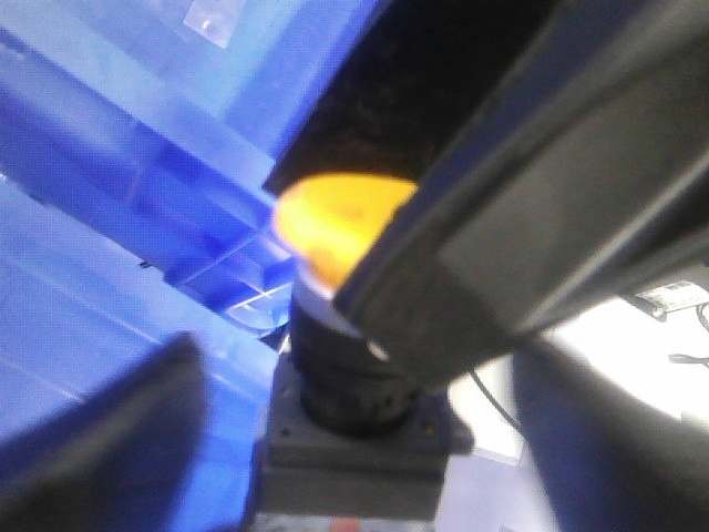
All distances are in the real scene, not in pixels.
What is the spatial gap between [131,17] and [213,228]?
7.99 inches

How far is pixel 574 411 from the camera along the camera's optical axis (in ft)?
0.257

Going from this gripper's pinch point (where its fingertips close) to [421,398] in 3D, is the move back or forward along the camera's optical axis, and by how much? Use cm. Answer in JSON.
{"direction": "forward", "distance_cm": 4.1}

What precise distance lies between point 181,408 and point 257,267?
6.09 inches

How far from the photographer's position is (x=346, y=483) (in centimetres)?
15.3

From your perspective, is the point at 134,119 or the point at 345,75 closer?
the point at 345,75

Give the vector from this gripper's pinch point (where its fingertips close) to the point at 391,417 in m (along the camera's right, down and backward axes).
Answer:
(0.010, 0.014, -0.034)

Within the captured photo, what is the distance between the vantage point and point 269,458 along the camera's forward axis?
0.150m

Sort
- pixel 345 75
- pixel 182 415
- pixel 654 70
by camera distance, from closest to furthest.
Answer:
pixel 654 70, pixel 182 415, pixel 345 75

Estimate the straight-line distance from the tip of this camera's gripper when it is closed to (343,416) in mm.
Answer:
36

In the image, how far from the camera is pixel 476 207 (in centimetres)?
7.3

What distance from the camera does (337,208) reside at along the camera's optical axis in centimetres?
12.3

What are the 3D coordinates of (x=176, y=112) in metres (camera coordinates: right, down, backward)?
(-0.052, -0.038, -0.160)

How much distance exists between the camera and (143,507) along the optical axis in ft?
0.234

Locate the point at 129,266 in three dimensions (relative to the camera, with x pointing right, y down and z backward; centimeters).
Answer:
(-5.8, 0.6, -14.1)

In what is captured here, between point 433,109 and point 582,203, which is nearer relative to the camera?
point 582,203

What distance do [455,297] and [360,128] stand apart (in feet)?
0.165

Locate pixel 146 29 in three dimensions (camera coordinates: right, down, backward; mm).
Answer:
(-131, -135, -346)

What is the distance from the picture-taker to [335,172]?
4.88 inches

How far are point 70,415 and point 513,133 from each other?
0.255 feet

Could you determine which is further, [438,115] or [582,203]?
[438,115]

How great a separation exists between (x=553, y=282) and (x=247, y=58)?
344 mm

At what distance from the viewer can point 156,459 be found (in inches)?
3.00

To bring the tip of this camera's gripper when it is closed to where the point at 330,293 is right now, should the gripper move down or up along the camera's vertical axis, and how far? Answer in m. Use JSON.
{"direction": "up", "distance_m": 0.021}

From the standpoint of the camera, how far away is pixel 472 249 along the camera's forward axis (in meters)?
0.076

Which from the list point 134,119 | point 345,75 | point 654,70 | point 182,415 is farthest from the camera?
point 134,119
